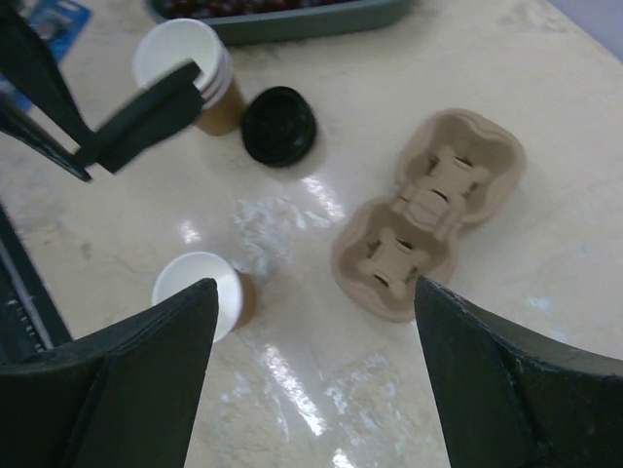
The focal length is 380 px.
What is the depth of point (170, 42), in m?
0.383
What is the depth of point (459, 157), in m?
0.403
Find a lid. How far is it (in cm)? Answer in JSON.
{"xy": [277, 122], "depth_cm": 43.9}
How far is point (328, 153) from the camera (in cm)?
45.7
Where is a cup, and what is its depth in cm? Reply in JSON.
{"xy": [178, 41], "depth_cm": 38.2}
